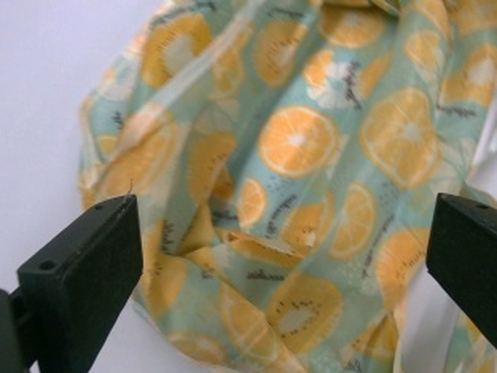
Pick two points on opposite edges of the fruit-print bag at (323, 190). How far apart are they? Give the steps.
Actual size ~ 21.6 cm
Opposite edges: (82, 190), (473, 190)
Size in pixels = 473 - 82 = 391 px
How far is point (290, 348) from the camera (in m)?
0.161
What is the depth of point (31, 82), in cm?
27.6
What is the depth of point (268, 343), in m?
0.149
